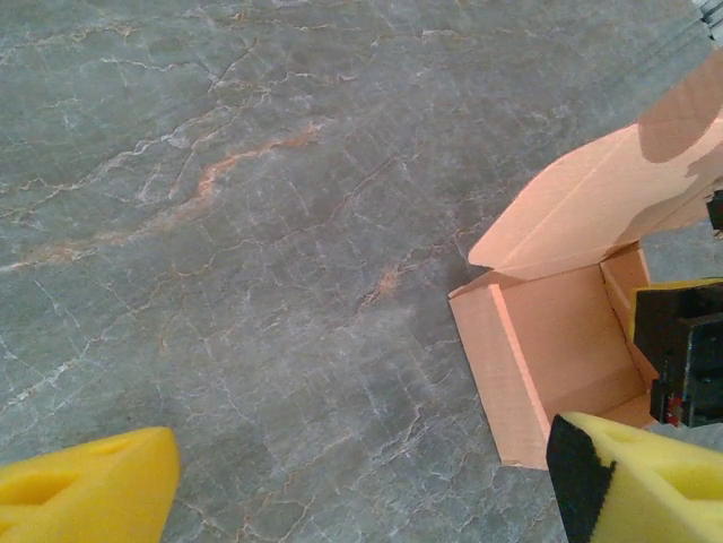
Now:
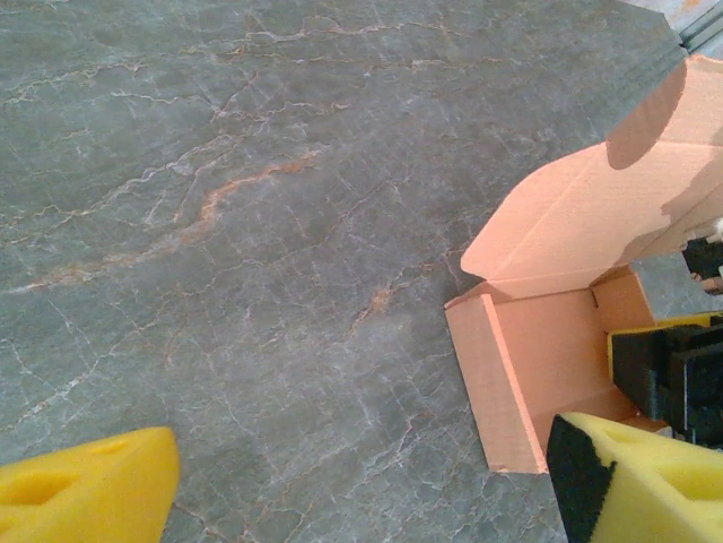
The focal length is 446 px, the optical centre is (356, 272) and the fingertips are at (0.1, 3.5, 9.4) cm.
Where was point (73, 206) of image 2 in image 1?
[61, 180]
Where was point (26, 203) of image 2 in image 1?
[9, 175]
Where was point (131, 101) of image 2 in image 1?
[122, 68]
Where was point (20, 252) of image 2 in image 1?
[4, 229]
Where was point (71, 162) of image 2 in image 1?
[58, 132]
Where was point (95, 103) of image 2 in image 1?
[83, 69]
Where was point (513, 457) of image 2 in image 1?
[526, 453]
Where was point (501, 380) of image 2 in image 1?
[511, 374]
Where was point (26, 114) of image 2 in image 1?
[8, 80]
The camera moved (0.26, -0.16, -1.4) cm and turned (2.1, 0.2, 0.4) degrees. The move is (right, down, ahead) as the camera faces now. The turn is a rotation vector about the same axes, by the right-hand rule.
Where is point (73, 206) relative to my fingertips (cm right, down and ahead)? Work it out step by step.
Same point in image 1: (61, 180)
Lens distortion: small
With the camera's turn undone = (61, 180) rotated by (-2.1, -0.2, -0.4) degrees = (60, 199)
Disparity in x = 60 - 73 = -13 px
Pixels from centre = 60 - 356 = -296 px
Depth = (focal length · move right - pixels from centre · move ahead) / disparity = (446 · 0.26 - (-296) · (-1.4)) / (-13) = (115.96 - 414.4) / (-13) = -298.44 / (-13) = 23.0 cm
Right of the camera ≈ -14.8 cm
Down from the camera ≈ -3.4 cm
From the fingertips = (right, down, depth) - fingertips = (-14.8, -3.4, 23.0) - (0.1, 3.5, 9.4) = (-14.9, -6.9, 13.6) cm
Would the fingertips close on that exact spot? no
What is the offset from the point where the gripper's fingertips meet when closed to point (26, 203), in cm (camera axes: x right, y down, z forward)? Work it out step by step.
Same point in image 1: (9, 175)
Lens distortion: small
With the camera's turn undone = (9, 175) rotated by (-2.1, -0.2, -0.4) degrees = (8, 194)
Disparity in x = 8 - 26 = -18 px
Pixels from centre = 8 - 356 = -348 px
Depth = (focal length · move right - pixels from centre · move ahead) / disparity = (446 · 0.26 - (-348) · (-1.4)) / (-18) = (115.96 - 487.2) / (-18) = -371.24 / (-18) = 20.6 cm
Right of the camera ≈ -15.4 cm
Down from the camera ≈ -3.2 cm
From the fingertips = (right, down, depth) - fingertips = (-15.4, -3.2, 20.6) - (0.1, 3.5, 9.4) = (-15.5, -6.7, 11.2) cm
Would the fingertips close on that exact spot? no
